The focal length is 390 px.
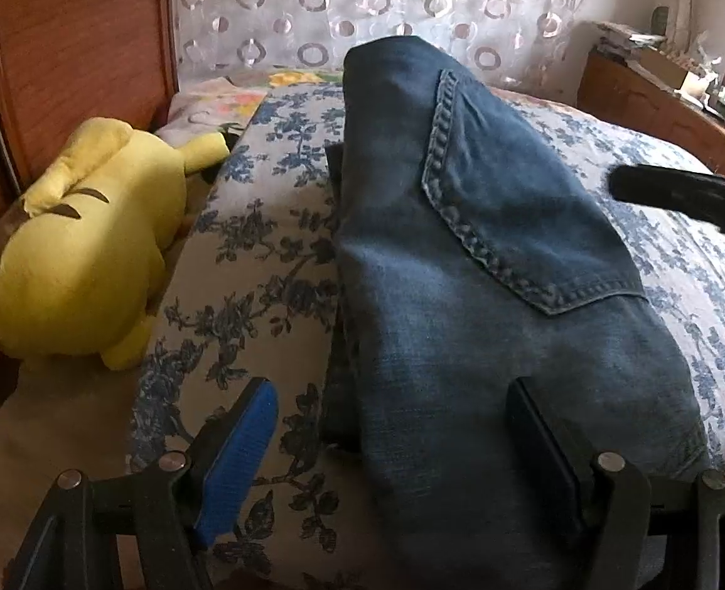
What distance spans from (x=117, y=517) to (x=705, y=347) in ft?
0.98

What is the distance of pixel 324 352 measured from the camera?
6.62 inches

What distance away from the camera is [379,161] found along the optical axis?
0.534 ft

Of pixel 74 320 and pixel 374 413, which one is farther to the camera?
pixel 74 320

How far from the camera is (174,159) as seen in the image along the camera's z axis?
19.70 inches

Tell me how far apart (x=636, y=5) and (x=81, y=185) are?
2.64 metres

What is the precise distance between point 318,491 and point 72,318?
0.32 meters

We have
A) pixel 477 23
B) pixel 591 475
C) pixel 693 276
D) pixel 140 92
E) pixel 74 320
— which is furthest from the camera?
pixel 477 23

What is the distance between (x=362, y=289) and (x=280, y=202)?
0.441ft

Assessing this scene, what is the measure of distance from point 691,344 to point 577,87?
89.94 inches

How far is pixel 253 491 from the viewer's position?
0.12 m

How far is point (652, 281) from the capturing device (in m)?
0.22

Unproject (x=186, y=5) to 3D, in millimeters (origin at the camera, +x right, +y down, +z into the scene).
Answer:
(-913, -1421, 1392)

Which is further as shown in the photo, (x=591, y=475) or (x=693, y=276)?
(x=693, y=276)

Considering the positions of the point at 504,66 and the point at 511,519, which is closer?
the point at 511,519

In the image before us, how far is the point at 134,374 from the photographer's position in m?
0.38

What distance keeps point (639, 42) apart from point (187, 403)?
2.28m

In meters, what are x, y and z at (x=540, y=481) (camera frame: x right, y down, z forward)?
(0.042, 0.045, 0.079)

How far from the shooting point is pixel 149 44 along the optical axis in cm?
75.6

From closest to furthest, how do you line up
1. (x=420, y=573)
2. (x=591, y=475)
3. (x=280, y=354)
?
(x=591, y=475), (x=420, y=573), (x=280, y=354)

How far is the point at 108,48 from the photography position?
58.5cm

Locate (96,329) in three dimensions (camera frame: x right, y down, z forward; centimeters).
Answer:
(-27.5, 3.6, 33.2)

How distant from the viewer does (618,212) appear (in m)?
0.27
